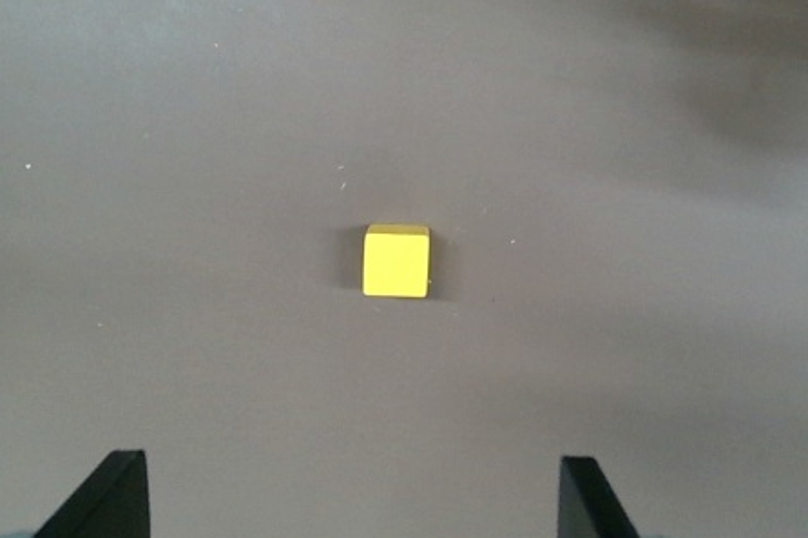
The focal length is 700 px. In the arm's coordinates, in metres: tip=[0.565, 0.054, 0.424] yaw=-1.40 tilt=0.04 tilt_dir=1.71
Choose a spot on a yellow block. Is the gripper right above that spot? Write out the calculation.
Yellow block: pixel (395, 265)
Where the gripper would land: (406, 240)
Offset right in the image ≈ -0.007 m
Offset up in the image ≈ -0.019 m
Image right, in the arm's axes = (cos(yaw), sin(yaw)) = (cos(-1.40), sin(-1.40)) = (0.170, -0.985)
Image up, in the arm's axes = (-sin(yaw), cos(yaw)) = (0.985, 0.170)
Move = offset right * image right + offset up * image up = -0.007 * (0.170, -0.985) + (-0.019) * (0.985, 0.170) = (-0.020, 0.004) m
Goal = tip + move = (0.565, 0.054) + (-0.020, 0.004) = (0.545, 0.058) m
Length of the move = sqrt((-0.020)^2 + 0.004^2) = 0.02040 m
Lined up (within 0.02 m)? 0.02040 >= 0.02, so no
